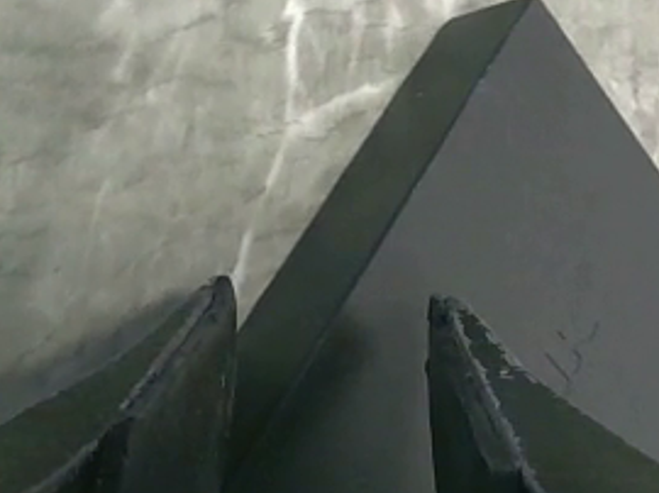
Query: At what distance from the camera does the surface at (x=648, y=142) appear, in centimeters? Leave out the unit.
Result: 24.9
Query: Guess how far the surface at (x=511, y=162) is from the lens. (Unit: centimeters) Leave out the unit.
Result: 18.3
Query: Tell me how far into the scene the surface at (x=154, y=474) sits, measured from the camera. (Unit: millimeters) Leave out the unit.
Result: 96
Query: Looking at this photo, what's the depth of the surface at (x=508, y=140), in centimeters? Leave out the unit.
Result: 18.3
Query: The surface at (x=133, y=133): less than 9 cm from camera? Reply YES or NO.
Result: NO.
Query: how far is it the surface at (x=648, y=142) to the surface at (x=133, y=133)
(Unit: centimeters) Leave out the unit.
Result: 14.8
